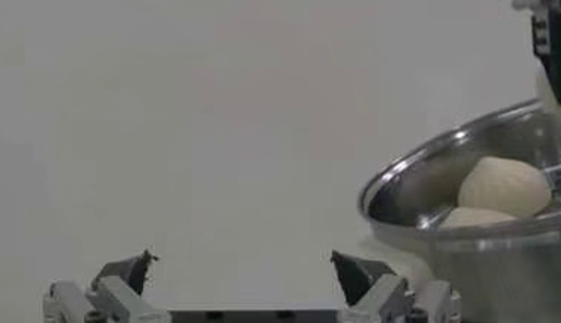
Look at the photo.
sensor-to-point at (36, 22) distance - 22in
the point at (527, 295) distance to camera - 12in
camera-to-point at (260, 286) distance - 27in
